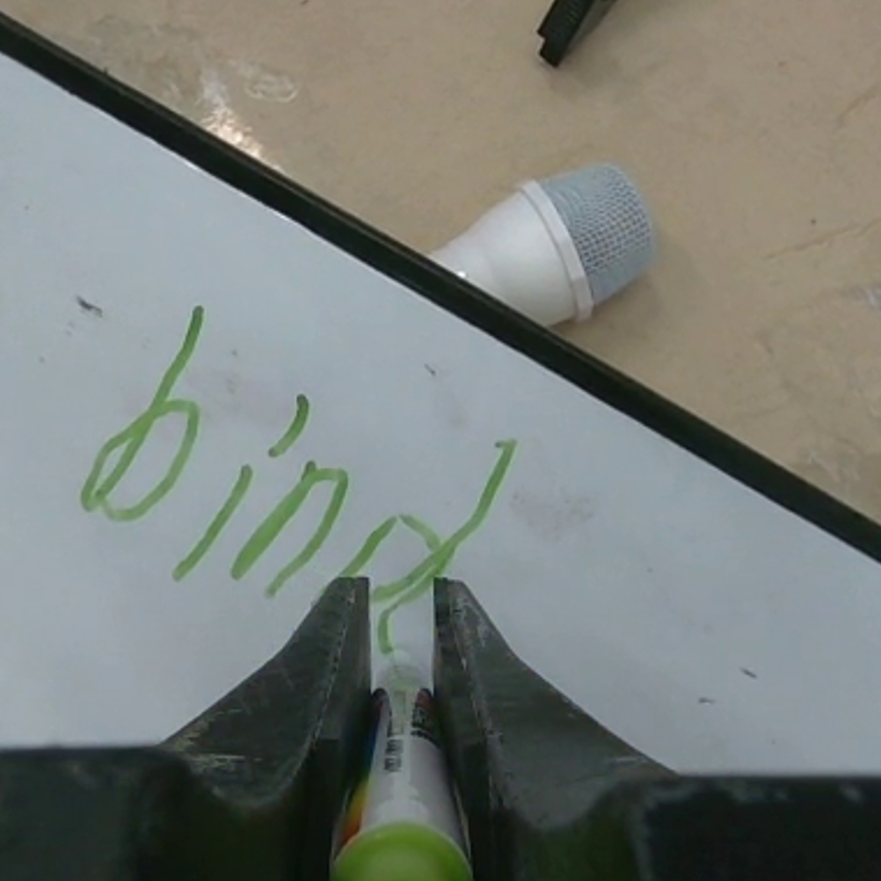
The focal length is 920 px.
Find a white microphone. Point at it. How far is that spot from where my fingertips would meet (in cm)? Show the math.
Where the fingertips would meet: pixel (405, 600), depth ≈ 14.9 cm
White microphone: pixel (566, 242), depth ≈ 28.6 cm
Forward = object depth - fingertip depth = 28.6 - 14.9 = 13.7 cm
Right of the fingertips ≈ 4.9 cm
Down from the fingertips ≈ -9.6 cm
Distance = sqrt(forward^2 + right^2 + down^2) = sqrt(13.7^2 + 4.9^2 + (-9.6)^2) = 17.4 cm
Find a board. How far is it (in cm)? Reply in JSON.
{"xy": [40, 395], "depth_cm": 18.1}
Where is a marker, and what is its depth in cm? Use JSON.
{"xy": [402, 870], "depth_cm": 7.4}
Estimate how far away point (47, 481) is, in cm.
18.5
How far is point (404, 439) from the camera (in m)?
0.173
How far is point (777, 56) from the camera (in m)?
0.339
